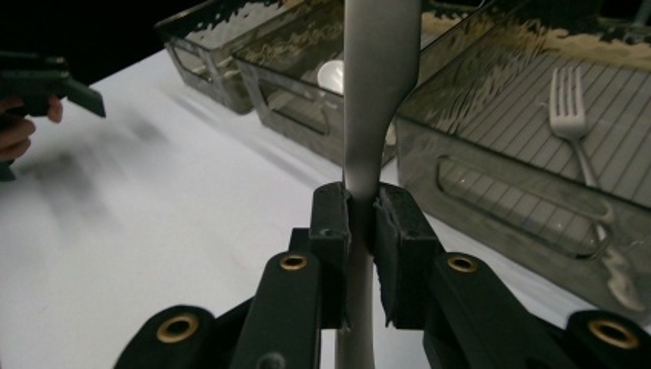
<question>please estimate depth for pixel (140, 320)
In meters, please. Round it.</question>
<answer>About 0.22 m.</answer>
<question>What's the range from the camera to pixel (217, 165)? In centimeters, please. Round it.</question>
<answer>It's about 31 cm away.</answer>
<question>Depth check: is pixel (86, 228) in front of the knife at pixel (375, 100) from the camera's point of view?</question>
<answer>no</answer>
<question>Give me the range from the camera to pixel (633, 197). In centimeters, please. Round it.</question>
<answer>It's about 21 cm away.</answer>
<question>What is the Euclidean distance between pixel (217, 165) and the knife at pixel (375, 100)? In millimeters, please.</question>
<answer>253 mm</answer>
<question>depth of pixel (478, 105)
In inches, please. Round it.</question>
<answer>Close to 11 in.</answer>
